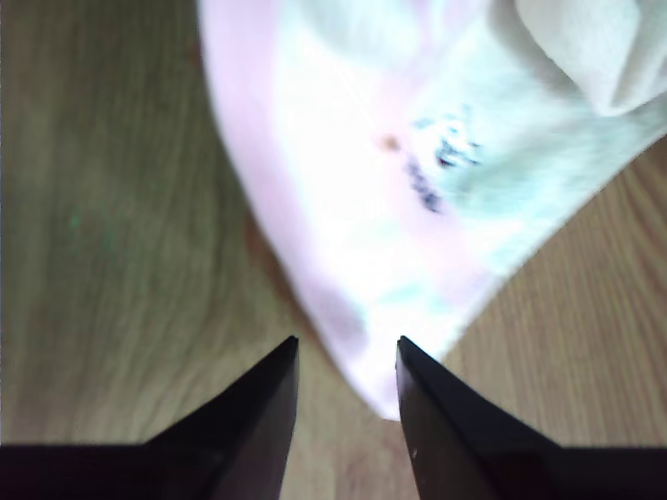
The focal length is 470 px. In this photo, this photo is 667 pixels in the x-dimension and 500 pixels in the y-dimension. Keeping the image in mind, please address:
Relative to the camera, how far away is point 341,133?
0.157 m

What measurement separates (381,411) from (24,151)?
0.419 ft

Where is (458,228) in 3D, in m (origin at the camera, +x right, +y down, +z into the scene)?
(0.041, -0.008, 0.166)

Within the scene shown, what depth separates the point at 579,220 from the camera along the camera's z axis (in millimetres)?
188

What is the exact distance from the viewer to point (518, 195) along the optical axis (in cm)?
17.8

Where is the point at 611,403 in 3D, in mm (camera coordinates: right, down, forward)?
(100, 56, 175)

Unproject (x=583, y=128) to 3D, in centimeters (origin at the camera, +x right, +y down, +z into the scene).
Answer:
(9.9, -5.1, 19.4)

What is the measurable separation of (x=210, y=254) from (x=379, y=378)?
2.55 inches

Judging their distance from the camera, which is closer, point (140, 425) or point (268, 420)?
point (268, 420)

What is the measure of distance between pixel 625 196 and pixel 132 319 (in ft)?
0.636

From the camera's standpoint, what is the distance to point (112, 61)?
14.3 centimetres

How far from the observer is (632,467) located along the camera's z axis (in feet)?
0.176

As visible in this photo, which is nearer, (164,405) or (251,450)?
(251,450)

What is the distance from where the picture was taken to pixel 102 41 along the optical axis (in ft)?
0.470

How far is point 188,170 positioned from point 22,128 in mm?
45

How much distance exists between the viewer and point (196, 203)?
0.467 ft

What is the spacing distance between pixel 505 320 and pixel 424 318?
3.3 centimetres

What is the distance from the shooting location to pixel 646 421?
0.179 m

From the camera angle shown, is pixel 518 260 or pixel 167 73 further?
pixel 518 260

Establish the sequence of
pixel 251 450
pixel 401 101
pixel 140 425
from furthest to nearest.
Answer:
pixel 401 101 > pixel 140 425 > pixel 251 450

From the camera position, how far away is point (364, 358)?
0.484 feet

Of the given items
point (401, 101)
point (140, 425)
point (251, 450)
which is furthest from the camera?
point (401, 101)

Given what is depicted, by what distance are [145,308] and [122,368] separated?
1.7 centimetres
